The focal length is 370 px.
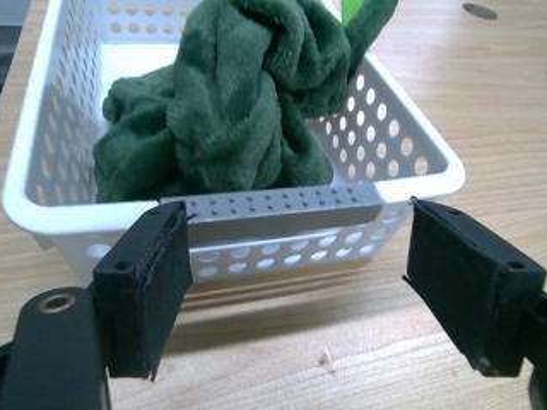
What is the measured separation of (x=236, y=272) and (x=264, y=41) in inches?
4.25

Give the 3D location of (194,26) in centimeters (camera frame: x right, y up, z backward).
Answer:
(-3.6, 8.0, -16.3)

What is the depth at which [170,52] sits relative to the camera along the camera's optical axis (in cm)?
31.5

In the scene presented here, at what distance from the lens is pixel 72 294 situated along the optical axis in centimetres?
6.5

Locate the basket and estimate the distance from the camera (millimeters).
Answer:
(62, 52), 183 millimeters

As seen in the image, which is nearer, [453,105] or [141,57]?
[141,57]

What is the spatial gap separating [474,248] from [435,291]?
0.062 ft

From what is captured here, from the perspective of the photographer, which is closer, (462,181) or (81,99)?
(462,181)

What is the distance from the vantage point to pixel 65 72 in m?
0.18

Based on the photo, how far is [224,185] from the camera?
14.8 cm

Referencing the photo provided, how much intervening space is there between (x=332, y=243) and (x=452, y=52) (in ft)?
1.12

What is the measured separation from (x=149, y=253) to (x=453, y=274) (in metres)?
0.07

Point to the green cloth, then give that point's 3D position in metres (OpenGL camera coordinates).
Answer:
(233, 103), at (-0.017, 0.042, -0.152)

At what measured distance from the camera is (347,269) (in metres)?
0.20

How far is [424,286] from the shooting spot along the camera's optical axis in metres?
0.10

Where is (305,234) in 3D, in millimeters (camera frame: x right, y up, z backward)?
(14, -13, -166)

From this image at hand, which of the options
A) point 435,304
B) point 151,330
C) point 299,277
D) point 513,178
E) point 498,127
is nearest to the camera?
point 151,330

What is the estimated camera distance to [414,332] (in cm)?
18.7

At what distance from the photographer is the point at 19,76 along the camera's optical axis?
265 millimetres
